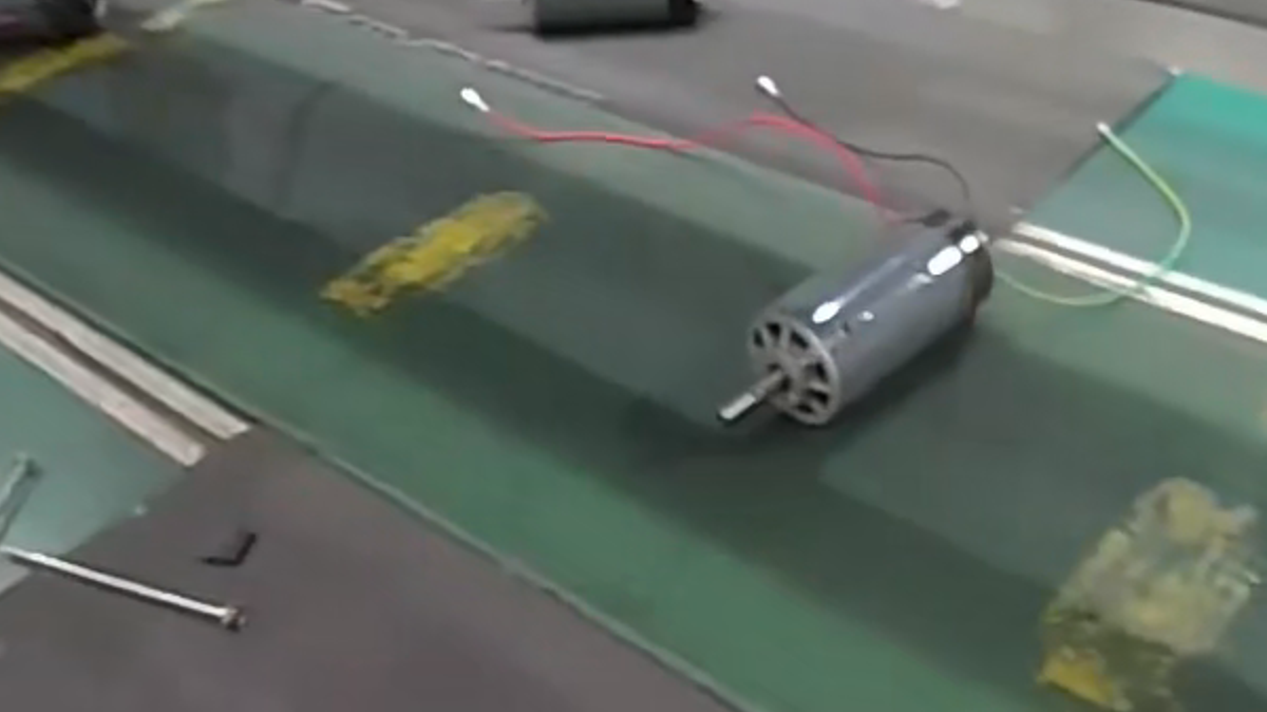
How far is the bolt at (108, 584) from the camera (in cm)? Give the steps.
Edges: (4, 549), (244, 624)
Physical size: about 12.4 cm
Apparent size = sqrt((244 - 4)^2 + (624 - 549)^2) = 251 px
Focal length: about 1260 px
Distance = focal length * physical size / apparent size = 1260 * 12.4 / 251 = 62.2 cm
